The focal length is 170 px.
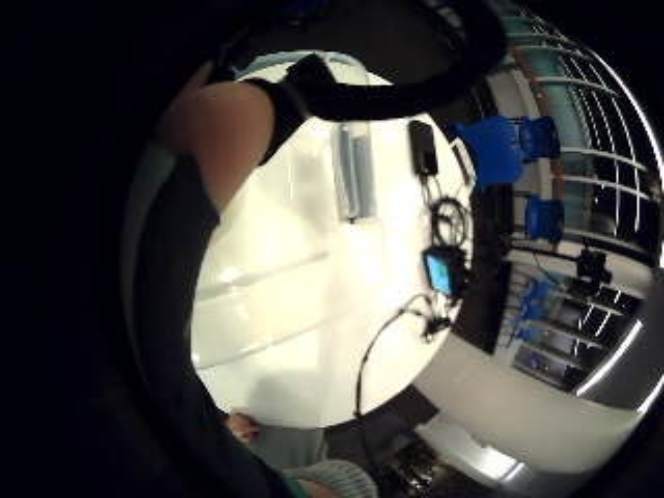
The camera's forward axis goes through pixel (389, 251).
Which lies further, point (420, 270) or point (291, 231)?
point (420, 270)

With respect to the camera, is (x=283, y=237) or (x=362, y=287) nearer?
(x=283, y=237)

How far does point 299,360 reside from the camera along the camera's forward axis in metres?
0.28

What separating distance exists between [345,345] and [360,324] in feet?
0.20

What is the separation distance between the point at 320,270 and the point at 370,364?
28.6 centimetres

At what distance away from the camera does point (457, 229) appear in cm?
48.3

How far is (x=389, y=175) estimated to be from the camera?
1.099 ft

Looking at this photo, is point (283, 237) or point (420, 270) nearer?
point (283, 237)

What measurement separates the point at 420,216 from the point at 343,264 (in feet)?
0.68

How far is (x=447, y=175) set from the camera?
1.448 feet

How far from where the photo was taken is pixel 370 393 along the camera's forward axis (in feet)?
1.29

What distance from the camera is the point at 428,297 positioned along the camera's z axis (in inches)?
17.70

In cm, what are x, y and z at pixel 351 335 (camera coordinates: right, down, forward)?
(-8.2, 18.3, 33.6)

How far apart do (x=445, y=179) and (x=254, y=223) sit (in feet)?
1.51

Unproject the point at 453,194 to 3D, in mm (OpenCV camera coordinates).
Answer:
(189, -168, 462)

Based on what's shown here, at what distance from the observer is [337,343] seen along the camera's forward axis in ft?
1.05

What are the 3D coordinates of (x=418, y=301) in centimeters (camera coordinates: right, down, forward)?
(7.5, 13.3, 43.0)

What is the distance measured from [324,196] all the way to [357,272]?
15.4 centimetres

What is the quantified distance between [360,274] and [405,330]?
214mm

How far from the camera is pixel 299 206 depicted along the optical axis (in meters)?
0.24

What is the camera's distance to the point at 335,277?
0.30 m
